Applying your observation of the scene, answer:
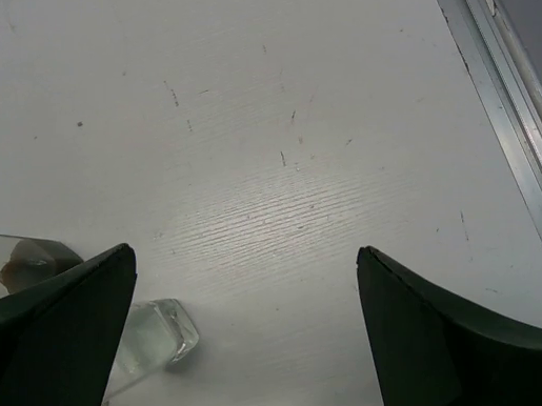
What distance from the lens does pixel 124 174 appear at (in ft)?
1.399

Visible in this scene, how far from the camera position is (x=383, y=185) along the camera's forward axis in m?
0.379

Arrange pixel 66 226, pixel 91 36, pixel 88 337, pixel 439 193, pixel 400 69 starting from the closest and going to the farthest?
pixel 88 337 < pixel 439 193 < pixel 400 69 < pixel 66 226 < pixel 91 36

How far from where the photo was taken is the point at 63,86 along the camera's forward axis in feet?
1.499

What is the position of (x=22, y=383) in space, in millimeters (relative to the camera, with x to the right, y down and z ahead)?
(-49, 35, 79)

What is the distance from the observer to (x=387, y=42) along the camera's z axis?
0.401 m

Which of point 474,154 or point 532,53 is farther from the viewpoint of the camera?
point 532,53

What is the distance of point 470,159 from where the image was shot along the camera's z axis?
370 millimetres

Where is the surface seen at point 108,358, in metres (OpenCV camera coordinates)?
(-0.049, 0.047, 0.123)

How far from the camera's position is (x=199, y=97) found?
426 millimetres

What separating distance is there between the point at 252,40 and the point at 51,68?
23.5 centimetres

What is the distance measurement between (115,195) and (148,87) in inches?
4.72

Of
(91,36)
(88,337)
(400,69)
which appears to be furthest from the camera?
(91,36)

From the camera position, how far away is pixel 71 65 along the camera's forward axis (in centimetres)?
46.0

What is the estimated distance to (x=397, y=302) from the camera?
0.106 metres

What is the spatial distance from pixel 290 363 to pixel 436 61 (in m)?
0.310

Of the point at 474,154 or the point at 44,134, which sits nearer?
the point at 474,154

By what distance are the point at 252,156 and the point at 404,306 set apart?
0.317 m

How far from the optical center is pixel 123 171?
0.427 metres

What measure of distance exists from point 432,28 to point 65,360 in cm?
41.6

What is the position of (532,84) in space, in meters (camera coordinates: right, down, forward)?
(0.248, -0.113, 0.394)

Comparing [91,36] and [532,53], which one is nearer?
[532,53]

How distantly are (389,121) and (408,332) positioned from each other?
0.319 m
